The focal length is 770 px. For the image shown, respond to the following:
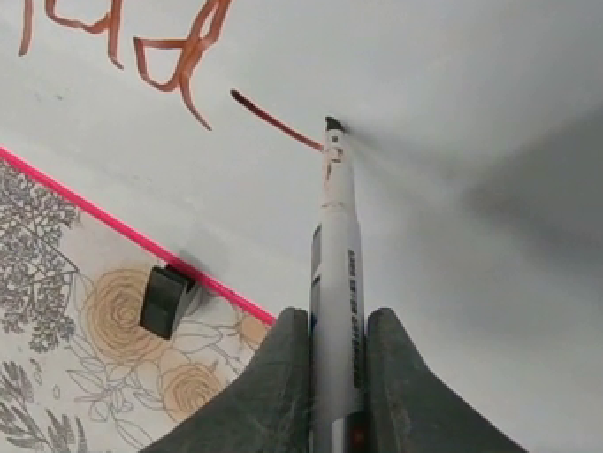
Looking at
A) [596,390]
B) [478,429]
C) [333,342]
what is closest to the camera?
[478,429]

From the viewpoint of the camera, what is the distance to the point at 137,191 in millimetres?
266

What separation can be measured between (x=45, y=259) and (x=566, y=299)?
0.212m

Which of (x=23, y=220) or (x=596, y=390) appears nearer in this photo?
(x=596, y=390)

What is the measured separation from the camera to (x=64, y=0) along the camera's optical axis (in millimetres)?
213

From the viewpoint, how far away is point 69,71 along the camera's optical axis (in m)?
0.236

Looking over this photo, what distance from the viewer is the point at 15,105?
0.271m

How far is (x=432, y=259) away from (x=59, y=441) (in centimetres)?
19.0

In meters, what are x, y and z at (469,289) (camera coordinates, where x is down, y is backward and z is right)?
(0.019, -0.228, 0.051)

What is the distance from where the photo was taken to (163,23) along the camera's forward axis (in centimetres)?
19.7

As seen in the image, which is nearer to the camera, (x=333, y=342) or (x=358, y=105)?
(x=333, y=342)

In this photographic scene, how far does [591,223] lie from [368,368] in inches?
4.04

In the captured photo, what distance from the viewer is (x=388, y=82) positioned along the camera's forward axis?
0.595ft

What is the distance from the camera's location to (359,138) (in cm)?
19.7

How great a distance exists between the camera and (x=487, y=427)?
0.086 m

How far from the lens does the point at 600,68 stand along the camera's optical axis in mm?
163

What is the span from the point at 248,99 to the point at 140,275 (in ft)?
0.442

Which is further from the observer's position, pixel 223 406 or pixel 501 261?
pixel 501 261

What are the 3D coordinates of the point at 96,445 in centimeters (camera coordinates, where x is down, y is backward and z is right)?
(9.0, -32.0, -8.4)

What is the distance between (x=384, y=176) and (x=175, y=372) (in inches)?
5.73

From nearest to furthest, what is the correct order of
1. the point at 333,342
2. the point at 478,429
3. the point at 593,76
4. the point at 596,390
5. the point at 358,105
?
the point at 478,429 < the point at 333,342 < the point at 593,76 < the point at 358,105 < the point at 596,390

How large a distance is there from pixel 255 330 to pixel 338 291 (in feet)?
0.546

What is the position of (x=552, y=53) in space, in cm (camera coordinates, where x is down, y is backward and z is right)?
(-3.8, -16.5, 5.5)
